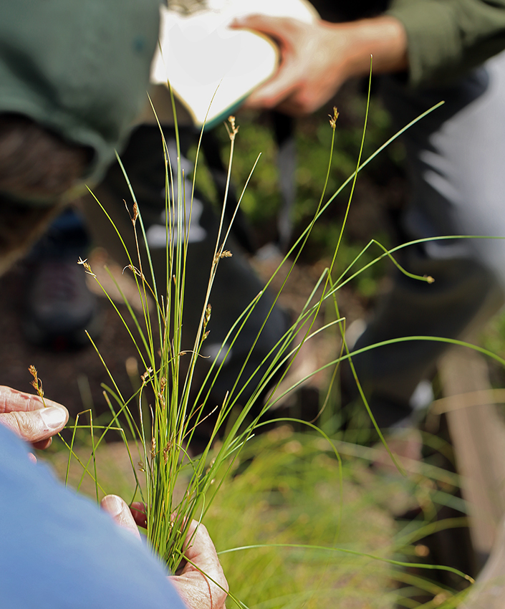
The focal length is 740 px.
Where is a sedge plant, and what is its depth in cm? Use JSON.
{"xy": [173, 376], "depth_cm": 50.0}
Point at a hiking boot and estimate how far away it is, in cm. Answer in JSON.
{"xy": [59, 289], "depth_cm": 125.8}
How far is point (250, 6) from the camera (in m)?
0.80
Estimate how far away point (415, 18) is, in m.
0.85
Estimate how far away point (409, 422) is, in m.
1.10
